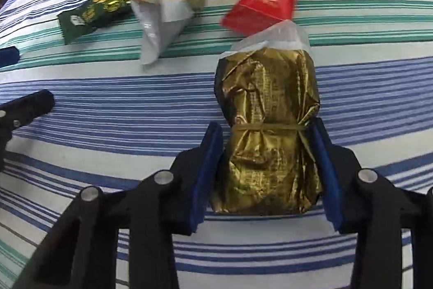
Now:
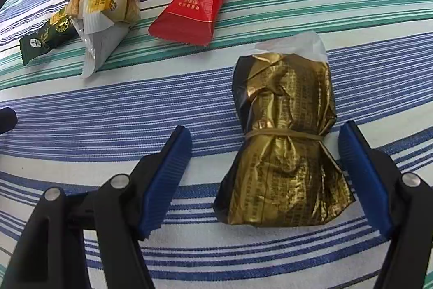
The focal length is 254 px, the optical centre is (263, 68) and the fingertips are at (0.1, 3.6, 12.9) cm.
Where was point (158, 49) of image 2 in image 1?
[227, 41]
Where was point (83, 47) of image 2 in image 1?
[137, 30]
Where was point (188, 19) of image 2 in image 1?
[264, 15]
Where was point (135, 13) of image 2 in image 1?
[205, 2]
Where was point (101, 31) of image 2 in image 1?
[180, 20]
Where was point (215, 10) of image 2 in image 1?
[290, 9]
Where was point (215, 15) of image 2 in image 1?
[290, 14]
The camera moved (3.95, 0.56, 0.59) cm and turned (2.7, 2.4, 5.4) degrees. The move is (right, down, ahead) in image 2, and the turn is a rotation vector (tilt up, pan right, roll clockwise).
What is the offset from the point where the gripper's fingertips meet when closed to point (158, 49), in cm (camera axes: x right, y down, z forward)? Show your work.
Same point in image 1: (227, 41)
Lens distortion: too large to triangulate
Depth ≈ 16.2 cm
Right of the camera ≈ -7.1 cm
Down from the camera ≈ -1.3 cm
Offset = (right, down, depth) - fingertips = (-7.1, -1.3, 16.2) - (0.1, 3.6, 12.9) = (-7.2, -4.9, 3.3) cm
Between the fingers? no
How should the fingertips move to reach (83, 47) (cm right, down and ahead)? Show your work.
Same point in image 1: (137, 30)
Lens distortion: too large to triangulate
Depth ≈ 17.1 cm
Right of the camera ≈ -14.9 cm
Down from the camera ≈ -1.7 cm
Offset = (right, down, depth) - fingertips = (-14.9, -1.7, 17.1) - (0.1, 3.6, 12.9) = (-15.0, -5.3, 4.2) cm
Between the fingers? no
